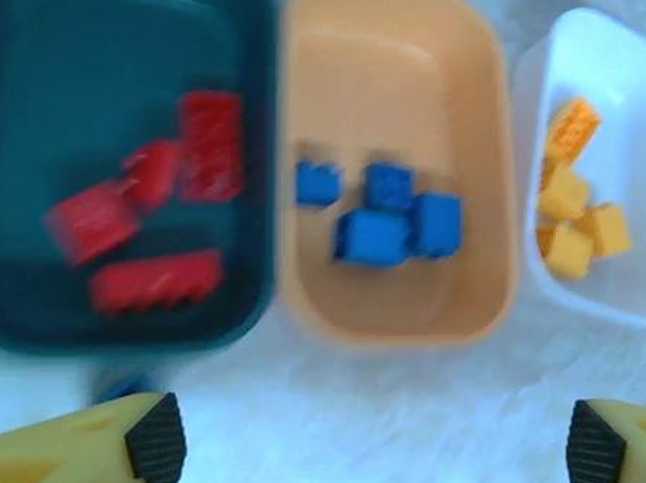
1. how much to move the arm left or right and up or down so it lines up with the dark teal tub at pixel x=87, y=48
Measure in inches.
left by 7.0 inches; up by 0.3 inches
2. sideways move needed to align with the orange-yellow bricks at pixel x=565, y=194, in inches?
right by 6.0 inches
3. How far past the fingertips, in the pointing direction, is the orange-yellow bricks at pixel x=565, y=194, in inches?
14.1 inches
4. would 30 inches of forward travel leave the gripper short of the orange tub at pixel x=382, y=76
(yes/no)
no
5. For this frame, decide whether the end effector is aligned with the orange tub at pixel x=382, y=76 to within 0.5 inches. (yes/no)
no
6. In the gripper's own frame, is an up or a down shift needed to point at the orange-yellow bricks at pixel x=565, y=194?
down
